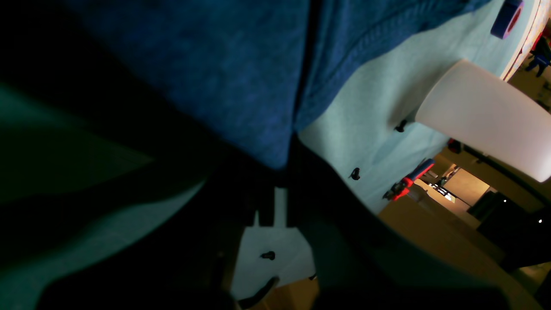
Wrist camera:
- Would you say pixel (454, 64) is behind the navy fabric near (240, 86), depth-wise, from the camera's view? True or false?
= True.
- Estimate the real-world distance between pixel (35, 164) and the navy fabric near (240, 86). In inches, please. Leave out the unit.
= 2.4
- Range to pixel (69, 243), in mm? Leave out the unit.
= 79
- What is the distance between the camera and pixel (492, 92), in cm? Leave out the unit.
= 23.9
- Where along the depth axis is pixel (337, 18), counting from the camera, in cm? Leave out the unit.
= 9.1
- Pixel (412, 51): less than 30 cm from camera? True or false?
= True.
